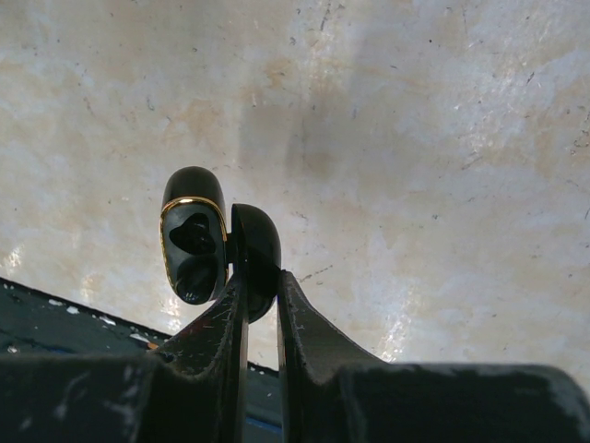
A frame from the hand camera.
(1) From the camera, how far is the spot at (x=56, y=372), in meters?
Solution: approx. 0.032 meters
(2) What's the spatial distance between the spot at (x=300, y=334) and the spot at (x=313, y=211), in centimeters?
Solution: approx. 13.5 centimeters
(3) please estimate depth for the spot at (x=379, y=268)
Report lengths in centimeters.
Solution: approx. 22.8 centimeters
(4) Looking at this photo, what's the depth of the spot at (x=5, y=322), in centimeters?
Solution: approx. 34.6 centimeters
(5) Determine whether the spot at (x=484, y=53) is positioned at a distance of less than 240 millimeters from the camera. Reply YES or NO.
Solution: YES
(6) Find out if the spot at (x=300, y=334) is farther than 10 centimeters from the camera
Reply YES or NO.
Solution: NO
